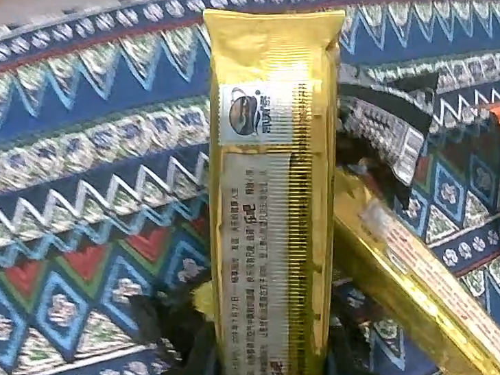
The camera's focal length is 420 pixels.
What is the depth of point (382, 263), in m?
0.216
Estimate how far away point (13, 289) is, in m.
0.193
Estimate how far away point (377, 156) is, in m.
0.218
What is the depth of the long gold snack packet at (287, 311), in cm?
10.5
